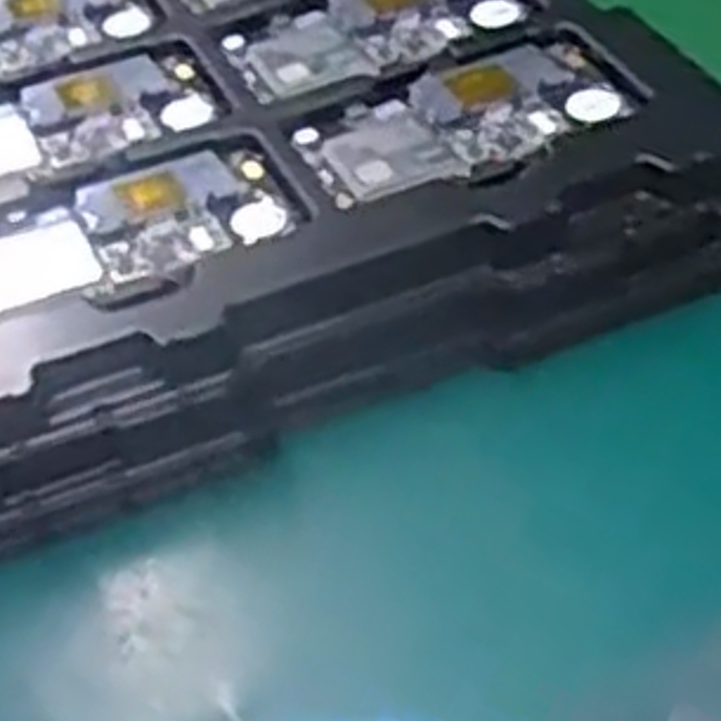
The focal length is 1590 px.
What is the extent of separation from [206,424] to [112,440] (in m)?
0.03

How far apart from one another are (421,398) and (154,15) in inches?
9.80

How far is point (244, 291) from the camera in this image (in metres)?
0.55

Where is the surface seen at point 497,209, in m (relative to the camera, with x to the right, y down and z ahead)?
(0.050, -0.055, 0.576)

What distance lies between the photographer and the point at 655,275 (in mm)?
581

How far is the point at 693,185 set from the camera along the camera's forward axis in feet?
1.91

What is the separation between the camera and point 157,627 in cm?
52.8

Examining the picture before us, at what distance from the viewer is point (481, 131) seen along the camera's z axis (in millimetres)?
619

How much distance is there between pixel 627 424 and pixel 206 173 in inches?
7.33

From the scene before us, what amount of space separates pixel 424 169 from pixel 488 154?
0.98 inches

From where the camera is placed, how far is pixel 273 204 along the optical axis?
23.42 inches

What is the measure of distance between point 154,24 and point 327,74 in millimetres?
92

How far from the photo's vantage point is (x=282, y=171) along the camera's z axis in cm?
60.6

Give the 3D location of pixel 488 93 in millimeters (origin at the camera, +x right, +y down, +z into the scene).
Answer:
(51, -107, 639)

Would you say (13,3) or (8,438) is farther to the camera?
(13,3)

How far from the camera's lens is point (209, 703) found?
51.7 cm

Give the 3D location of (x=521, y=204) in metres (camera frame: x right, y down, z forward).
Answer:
(0.058, -0.056, 0.577)

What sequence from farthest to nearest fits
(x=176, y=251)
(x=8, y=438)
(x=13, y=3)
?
(x=13, y=3) > (x=176, y=251) > (x=8, y=438)

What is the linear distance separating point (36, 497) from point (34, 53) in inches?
9.69

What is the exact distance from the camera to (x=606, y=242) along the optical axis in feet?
1.88

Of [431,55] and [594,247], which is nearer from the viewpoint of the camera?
[594,247]

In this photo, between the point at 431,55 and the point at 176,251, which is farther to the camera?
the point at 431,55

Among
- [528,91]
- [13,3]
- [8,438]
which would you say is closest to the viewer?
[8,438]
